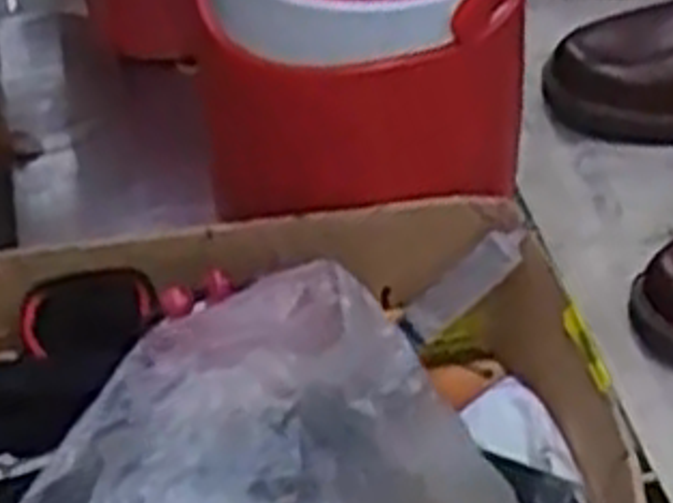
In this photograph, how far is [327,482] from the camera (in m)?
0.489

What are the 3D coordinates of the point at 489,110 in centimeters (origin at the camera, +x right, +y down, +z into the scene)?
(6.7, -6.2, 62.2)

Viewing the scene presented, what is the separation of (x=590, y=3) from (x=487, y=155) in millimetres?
291

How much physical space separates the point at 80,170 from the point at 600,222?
289mm

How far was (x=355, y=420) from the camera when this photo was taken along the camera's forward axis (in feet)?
1.547

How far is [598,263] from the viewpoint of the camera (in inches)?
30.30

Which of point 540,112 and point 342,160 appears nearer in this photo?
point 342,160

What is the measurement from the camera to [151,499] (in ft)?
1.536

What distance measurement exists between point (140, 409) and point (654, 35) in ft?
1.470

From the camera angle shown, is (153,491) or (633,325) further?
(633,325)

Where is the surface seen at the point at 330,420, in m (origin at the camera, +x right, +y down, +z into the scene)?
(-0.002, 0.056, 0.477)

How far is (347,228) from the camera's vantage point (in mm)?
601

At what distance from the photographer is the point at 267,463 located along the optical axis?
0.480 metres

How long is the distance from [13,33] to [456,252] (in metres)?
0.303

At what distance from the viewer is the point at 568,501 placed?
1.661ft

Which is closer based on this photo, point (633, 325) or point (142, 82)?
point (633, 325)

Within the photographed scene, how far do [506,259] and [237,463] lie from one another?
0.540ft

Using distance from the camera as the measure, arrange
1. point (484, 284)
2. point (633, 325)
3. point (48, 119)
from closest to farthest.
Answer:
1. point (484, 284)
2. point (633, 325)
3. point (48, 119)

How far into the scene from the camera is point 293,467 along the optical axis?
483 mm

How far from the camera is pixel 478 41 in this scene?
0.574m

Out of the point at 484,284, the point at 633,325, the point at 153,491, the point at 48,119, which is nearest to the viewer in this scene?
the point at 153,491

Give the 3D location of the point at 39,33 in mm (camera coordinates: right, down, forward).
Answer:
(-161, -119, 803)

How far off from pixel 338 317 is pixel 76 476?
98 millimetres
